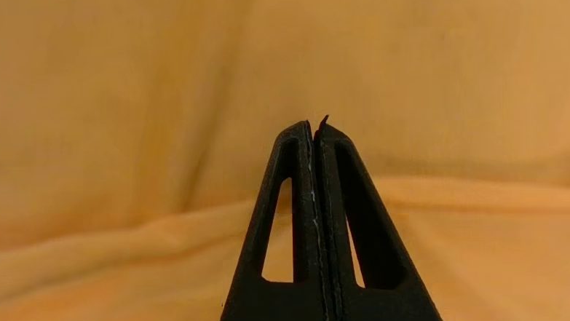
At what distance from the camera does the spot at (408, 166) appear, in mm? No need to be exact. -> 147 mm
does the spot at (37, 233) exceed 260 mm in distance from the camera -> no
I need to know: is the spot at (509, 296) over 300 mm from the camera? -> no
Which is the more faraway one, the spot at (476, 312) or the spot at (57, 262)? -> the spot at (476, 312)
So how far away from us is the spot at (386, 145) in this picture, in mm? No need to be exact. -> 143 mm
How far do you reckon the spot at (37, 233) is from the spot at (57, 262), in mm? No need to be exact. -> 10 mm
What's the distance from my viewpoint to the spot at (563, 153), in mm? No need to be exact. -> 156 mm
